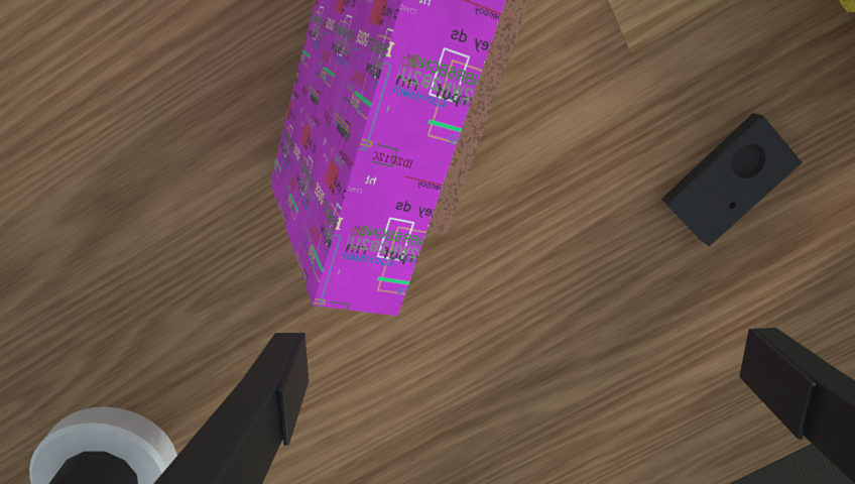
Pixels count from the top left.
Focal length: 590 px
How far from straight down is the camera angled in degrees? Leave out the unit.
20
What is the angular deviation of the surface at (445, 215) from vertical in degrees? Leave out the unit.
90
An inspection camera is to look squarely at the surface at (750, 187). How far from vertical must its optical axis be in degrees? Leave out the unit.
0
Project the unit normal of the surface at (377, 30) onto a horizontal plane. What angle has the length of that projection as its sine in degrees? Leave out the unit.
73
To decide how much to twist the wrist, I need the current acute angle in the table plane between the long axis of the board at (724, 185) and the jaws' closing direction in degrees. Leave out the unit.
47
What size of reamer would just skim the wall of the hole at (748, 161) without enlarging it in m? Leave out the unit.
0.02
